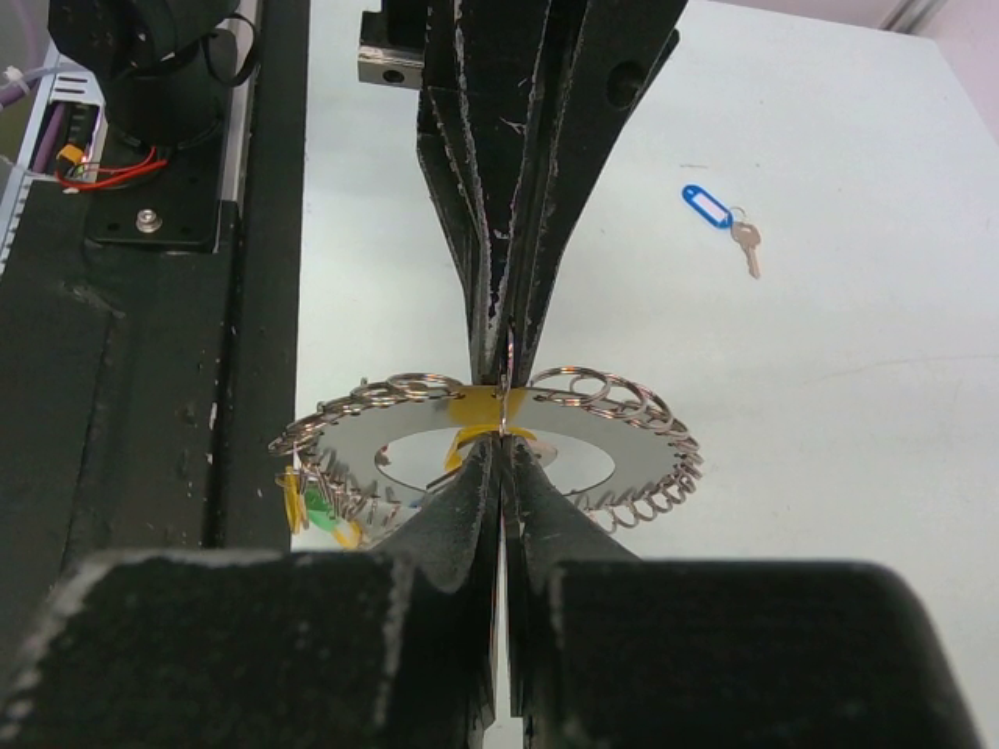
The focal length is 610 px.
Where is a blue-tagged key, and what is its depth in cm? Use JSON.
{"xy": [714, 208], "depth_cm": 49.9}
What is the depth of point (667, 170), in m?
0.508
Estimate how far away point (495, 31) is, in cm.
11.9
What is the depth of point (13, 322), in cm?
32.5
